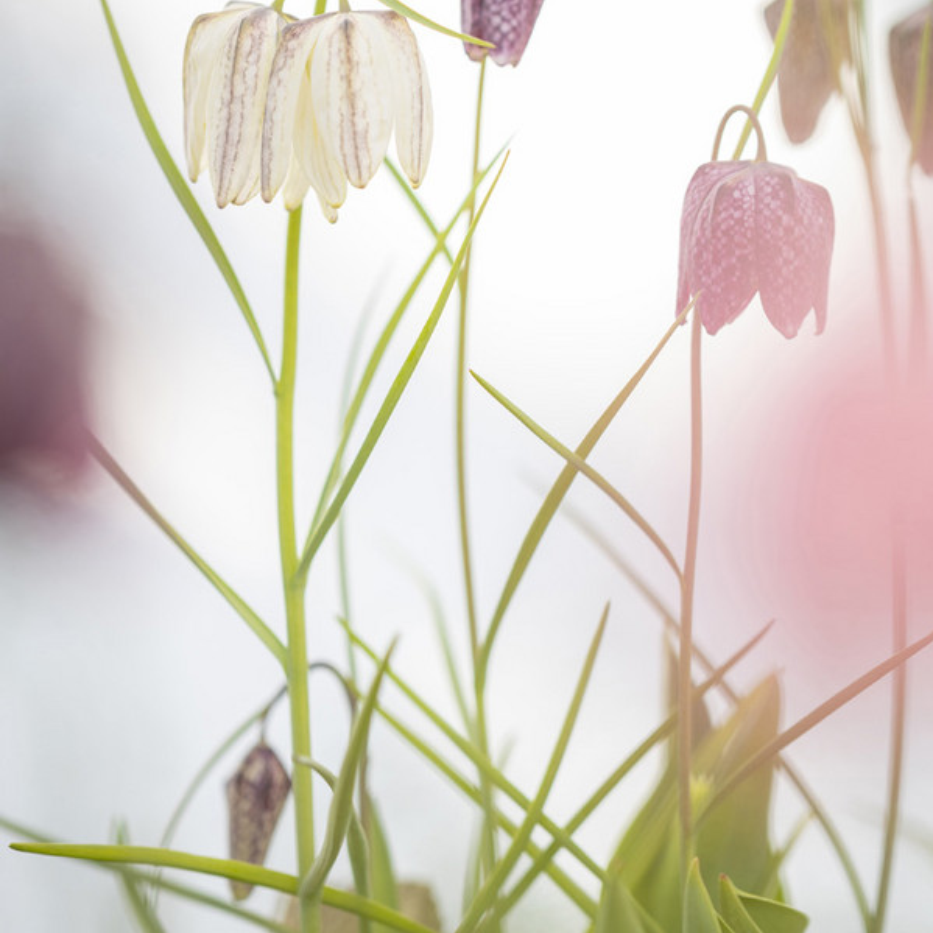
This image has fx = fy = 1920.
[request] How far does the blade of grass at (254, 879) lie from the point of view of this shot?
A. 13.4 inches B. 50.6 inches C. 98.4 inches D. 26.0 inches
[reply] A
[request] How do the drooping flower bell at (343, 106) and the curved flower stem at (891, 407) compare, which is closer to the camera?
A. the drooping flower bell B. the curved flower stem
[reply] A
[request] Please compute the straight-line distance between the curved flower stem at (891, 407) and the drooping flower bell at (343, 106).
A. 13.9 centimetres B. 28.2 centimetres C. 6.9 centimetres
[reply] A
